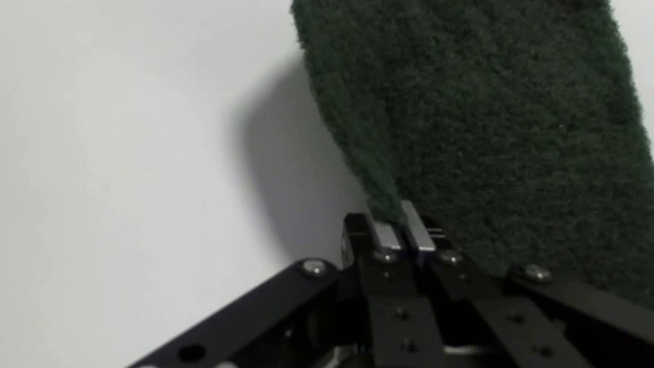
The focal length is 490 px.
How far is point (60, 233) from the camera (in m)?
0.189
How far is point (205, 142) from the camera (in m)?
0.187
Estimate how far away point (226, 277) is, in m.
0.188
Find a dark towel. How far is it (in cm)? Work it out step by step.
Position in the image: (501, 102)
Opposite edges: (348, 165), (639, 106)
Apparent size = √((639 − 348)² + (165 − 106)²) = 297 px
Real size ≈ 9.9 cm
Depth = focal length × real size / apparent size = 490 × 9.9 / 297 = 16.3 cm
